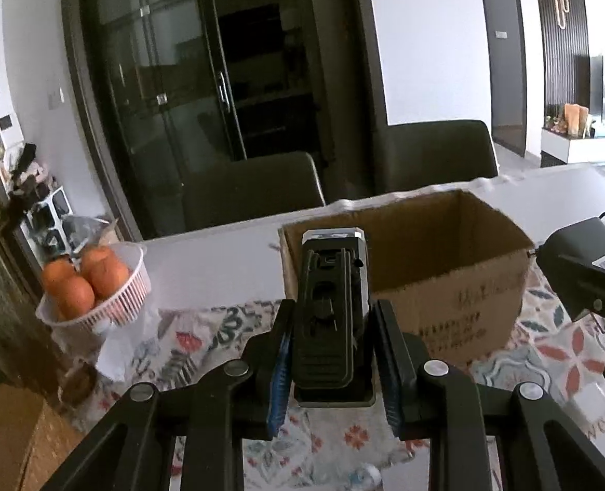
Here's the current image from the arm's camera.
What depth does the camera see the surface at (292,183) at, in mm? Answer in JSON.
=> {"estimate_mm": 768}
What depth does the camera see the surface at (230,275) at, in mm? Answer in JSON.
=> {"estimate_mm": 574}
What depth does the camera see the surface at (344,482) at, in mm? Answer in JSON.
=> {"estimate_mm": 241}
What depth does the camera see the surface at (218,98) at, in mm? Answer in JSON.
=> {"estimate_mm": 1442}
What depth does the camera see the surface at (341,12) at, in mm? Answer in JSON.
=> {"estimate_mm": 1306}
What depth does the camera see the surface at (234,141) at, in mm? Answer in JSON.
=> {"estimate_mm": 1553}
